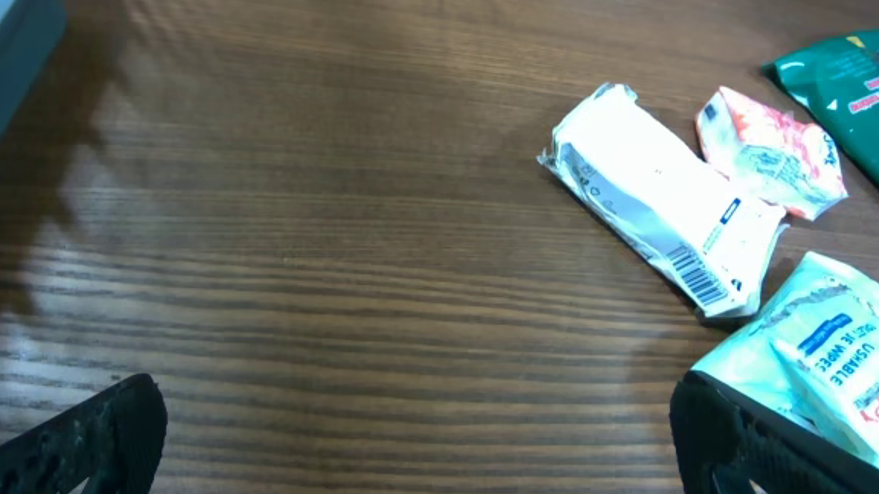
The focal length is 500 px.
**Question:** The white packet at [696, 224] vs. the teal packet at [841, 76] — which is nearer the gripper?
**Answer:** The white packet.

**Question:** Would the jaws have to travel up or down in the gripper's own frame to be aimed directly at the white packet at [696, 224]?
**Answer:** Down.

